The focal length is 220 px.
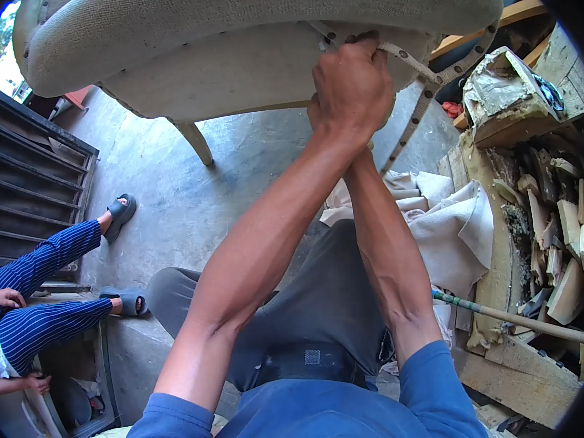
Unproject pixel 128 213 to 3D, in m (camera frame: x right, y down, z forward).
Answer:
(-0.692, -0.030, 0.772)

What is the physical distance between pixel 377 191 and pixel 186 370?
0.288 m

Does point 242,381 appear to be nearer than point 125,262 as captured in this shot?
Yes

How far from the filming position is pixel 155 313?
0.328m

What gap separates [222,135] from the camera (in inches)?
34.09

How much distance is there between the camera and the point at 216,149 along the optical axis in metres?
0.854

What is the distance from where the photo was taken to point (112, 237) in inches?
29.75

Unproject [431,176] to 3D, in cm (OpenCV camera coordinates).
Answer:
(51.6, -15.8, 69.8)

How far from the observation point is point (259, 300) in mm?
217

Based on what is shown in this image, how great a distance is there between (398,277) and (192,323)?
0.802 feet

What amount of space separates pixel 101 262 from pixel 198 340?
3.264 feet

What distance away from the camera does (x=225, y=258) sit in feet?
0.646

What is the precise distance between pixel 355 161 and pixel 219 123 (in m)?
0.810

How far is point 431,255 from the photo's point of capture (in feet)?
1.930

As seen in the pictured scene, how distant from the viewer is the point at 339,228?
43.7 cm

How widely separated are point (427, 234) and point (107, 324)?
1156 mm

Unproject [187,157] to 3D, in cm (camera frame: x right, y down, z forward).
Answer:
(-44.1, -26.8, 85.6)

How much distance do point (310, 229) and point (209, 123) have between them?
64.4 centimetres

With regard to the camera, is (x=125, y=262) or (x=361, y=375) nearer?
(x=361, y=375)

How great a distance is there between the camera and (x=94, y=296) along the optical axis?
67.6 centimetres
